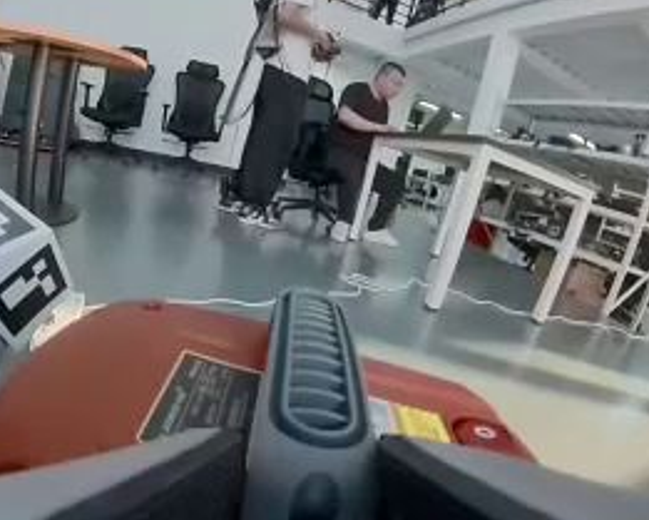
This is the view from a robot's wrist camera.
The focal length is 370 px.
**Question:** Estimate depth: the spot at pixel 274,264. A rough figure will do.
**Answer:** Looks like 160 cm.

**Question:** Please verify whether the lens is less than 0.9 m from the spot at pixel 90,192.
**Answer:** nope

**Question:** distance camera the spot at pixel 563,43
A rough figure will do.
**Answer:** 341 cm or so.

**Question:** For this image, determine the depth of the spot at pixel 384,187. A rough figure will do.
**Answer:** The camera is 250 cm from the spot at pixel 384,187.

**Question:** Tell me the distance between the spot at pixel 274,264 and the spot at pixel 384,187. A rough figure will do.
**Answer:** Estimated: 121 cm.

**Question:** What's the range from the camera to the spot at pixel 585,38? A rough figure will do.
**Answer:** The camera is 312 cm from the spot at pixel 585,38.

